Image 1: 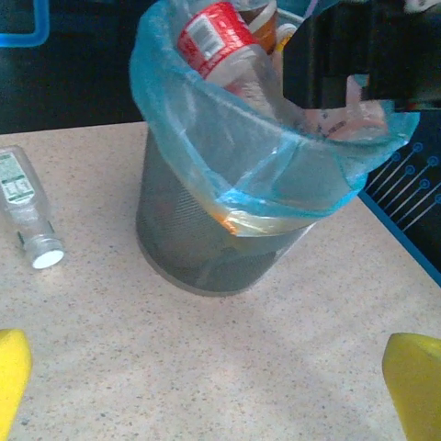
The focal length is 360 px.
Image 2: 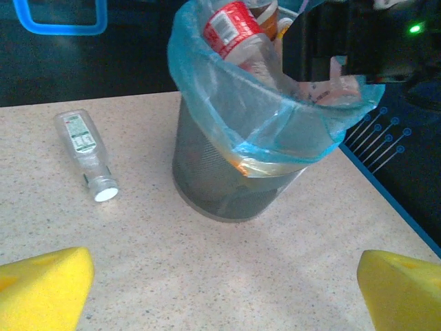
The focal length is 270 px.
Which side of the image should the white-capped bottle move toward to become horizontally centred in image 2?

Right.

